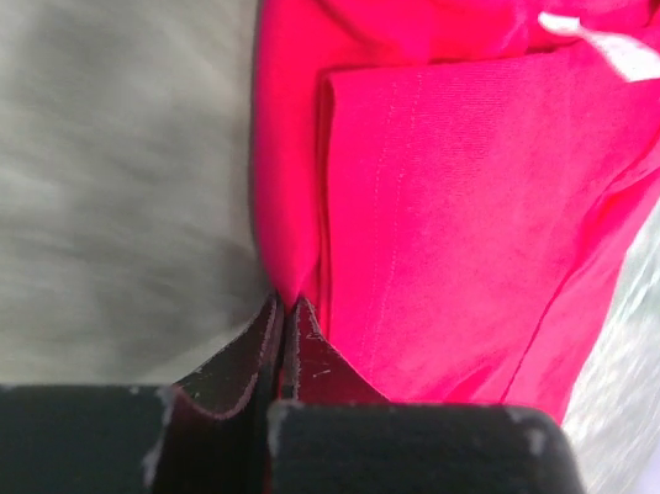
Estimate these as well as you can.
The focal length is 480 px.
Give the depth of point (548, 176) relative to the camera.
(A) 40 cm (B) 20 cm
(B) 20 cm
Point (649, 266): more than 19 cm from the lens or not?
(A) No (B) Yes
(B) Yes
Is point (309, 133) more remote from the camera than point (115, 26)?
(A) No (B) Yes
(B) Yes
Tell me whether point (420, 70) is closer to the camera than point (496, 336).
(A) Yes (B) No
(A) Yes
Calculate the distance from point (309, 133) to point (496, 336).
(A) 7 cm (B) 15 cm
(B) 15 cm
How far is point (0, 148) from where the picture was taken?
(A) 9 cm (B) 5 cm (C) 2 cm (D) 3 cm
(A) 9 cm
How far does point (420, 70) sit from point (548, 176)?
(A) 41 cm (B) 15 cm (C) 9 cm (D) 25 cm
(C) 9 cm
